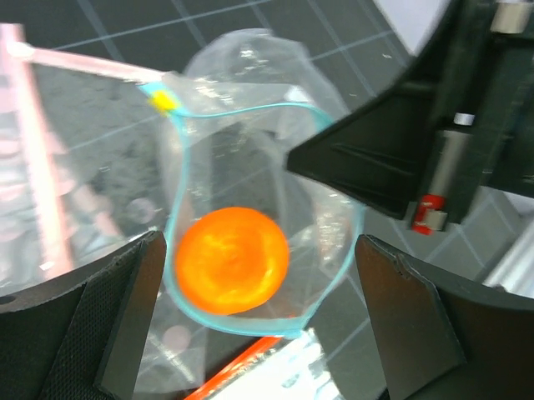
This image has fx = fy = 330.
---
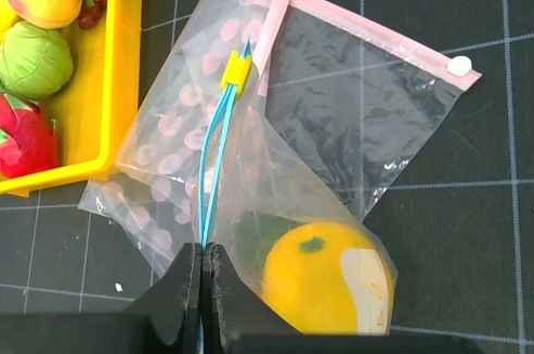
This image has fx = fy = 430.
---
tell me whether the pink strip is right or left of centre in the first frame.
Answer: left
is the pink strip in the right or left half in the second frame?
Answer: right
